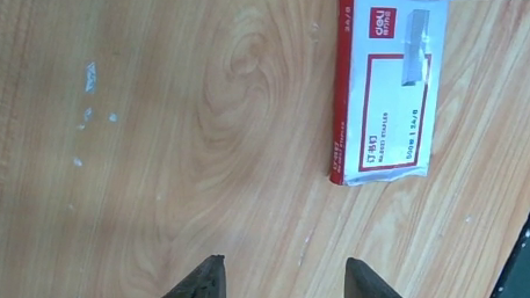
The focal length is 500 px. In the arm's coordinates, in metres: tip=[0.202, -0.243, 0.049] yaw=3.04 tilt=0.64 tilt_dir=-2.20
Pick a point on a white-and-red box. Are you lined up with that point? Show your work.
White-and-red box: at (393, 24)
Where the gripper would land if lowered vertically: (242, 217)
Offset right in the picture ≈ 0.051 m
Offset up in the picture ≈ 0.070 m
Picture right, in the arm's axes = (cos(yaw), sin(yaw)) = (cos(3.04), sin(3.04)) = (-0.995, 0.101)
Picture up, in the arm's axes = (-sin(yaw), cos(yaw)) = (-0.101, -0.995)
Move = offset right × picture right + offset up × picture up = 0.051 × (-0.995, 0.101) + 0.070 × (-0.101, -0.995) = (-0.058, -0.064) m
Target = tip + move = (0.202, -0.243) + (-0.058, -0.064) = (0.144, -0.307) m
Length of the move = √((-0.058)² + (-0.064)²) = 0.086 m
Lined up (within 0.02 m)? 0.086 ≥ 0.02, so no
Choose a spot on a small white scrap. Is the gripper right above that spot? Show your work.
Small white scrap: at (89, 68)
Where the gripper would land if lowered vertically: (242, 217)
Offset right in the picture ≈ -0.048 m
Offset up in the picture ≈ 0.055 m
Picture right, in the arm's axes = (cos(yaw), sin(yaw)) = (cos(3.04), sin(3.04)) = (-0.995, 0.101)
Picture up, in the arm's axes = (-sin(yaw), cos(yaw)) = (-0.101, -0.995)
Move = offset right × picture right + offset up × picture up = -0.048 × (-0.995, 0.101) + 0.055 × (-0.101, -0.995) = (0.042, -0.060) m
Target = tip + move = (0.202, -0.243) + (0.042, -0.060) = (0.244, -0.303) m
Length of the move = √(0.042² + (-0.060)²) = 0.073 m
Lined up (within 0.02 m)? 0.073 ≥ 0.02, so no
